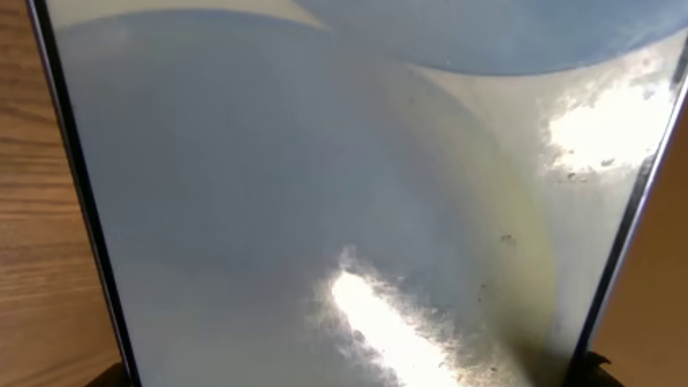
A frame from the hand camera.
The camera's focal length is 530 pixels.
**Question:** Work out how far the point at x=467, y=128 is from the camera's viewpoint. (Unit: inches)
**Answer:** Roughly 3in from the viewpoint.

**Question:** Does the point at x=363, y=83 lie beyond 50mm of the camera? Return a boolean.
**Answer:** True

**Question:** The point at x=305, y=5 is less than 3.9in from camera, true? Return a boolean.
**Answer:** True

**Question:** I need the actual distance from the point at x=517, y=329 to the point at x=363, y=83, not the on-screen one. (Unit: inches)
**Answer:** Around 2in.

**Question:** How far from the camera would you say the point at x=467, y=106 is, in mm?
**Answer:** It's about 70mm away.

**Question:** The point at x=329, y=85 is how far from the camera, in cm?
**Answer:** It's roughly 7cm from the lens.

